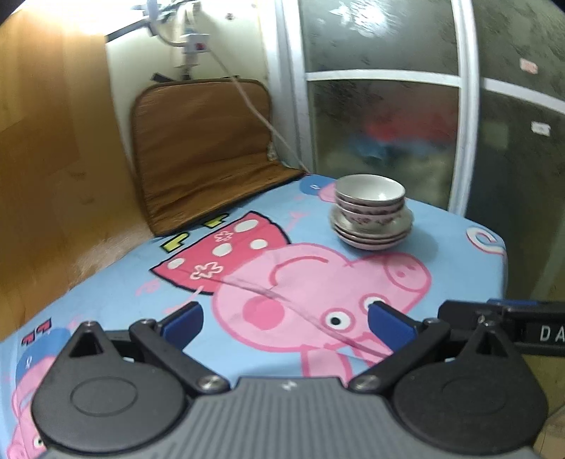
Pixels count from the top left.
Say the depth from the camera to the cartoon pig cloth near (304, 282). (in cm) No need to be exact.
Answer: The cartoon pig cloth near (304, 282) lies at roughly 30cm from the camera.
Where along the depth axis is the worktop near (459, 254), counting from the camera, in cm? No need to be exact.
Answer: Seen from the camera, the worktop near (459, 254) lies at a depth of 32cm.
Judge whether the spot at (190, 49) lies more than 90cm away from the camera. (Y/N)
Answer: N.
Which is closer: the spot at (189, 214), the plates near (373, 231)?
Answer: From the camera's viewpoint, the closer of the spot at (189, 214) and the plates near (373, 231) is the plates near (373, 231).
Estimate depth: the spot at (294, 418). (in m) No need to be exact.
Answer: Relative to the camera, the spot at (294, 418) sits at a depth of 0.05m.
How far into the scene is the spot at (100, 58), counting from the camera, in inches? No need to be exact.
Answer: From where the picture was taken, the spot at (100, 58) is about 11in away.
